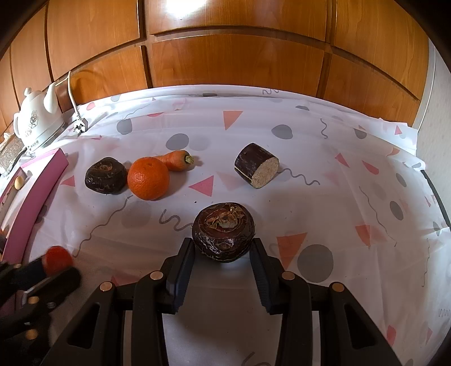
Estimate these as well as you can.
**Question:** If the carrot and the dark brown fruit @ column 223, row 228 were slid sideways until both sat on one line of sight from the camera, which would block the view of the other, the carrot or the dark brown fruit @ column 223, row 228?
**Answer:** The dark brown fruit.

**Question:** Relative to the dark brown fruit @ column 223, row 228, does the carrot belong to the background or the foreground of the shot?
**Answer:** The background.

